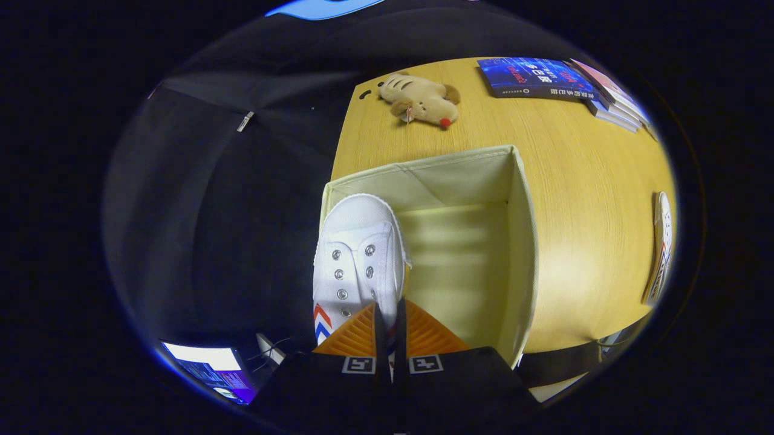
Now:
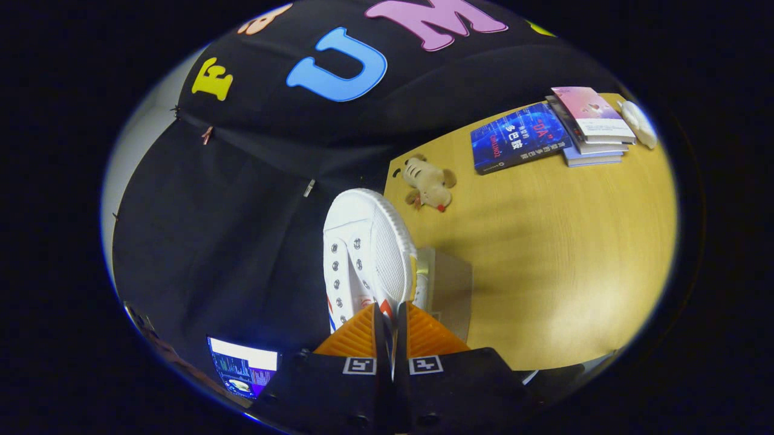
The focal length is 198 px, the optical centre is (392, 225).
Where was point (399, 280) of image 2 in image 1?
moved
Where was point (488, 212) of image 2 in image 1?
[516, 139]
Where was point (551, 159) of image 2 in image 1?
[578, 105]
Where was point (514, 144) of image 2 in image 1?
[541, 77]
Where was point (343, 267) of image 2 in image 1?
moved
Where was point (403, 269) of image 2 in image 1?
moved
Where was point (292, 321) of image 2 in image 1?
[234, 300]
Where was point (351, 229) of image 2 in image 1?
moved
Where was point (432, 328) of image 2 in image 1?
on the gripper
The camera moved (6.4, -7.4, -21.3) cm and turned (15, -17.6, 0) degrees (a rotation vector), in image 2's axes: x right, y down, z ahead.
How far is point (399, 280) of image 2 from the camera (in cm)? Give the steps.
Same point in image 1: it moved, so can't triangulate
Depth by eye ≈ 13.7 cm
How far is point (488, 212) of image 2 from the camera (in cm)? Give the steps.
Same point in image 1: (516, 139)
Lens distortion: too large to triangulate
Depth by eye ≈ 44.1 cm
